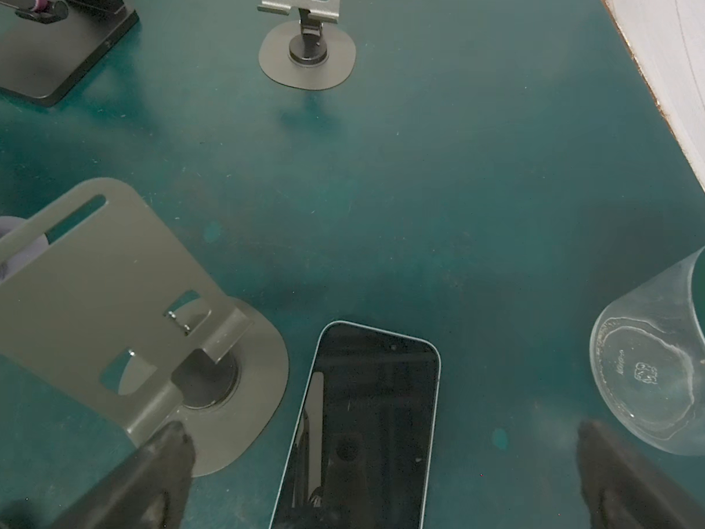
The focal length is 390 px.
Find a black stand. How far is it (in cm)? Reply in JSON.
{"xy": [35, 63], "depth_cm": 30.1}
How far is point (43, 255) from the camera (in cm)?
12.4
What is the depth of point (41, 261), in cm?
12.4
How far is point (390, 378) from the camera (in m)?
0.224
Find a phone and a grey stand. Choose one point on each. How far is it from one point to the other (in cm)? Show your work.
Phone: pixel (349, 515), depth ≈ 19.1 cm
Grey stand: pixel (85, 309), depth ≈ 13.6 cm
Gap in the image plane ≈ 13.7 cm
Depth gap = 19.1 − 13.6 = 5.5 cm
Total distance = √(gap in the image plane² + depth gap²) = √(13.7² + 5.5²) = 14.8 cm
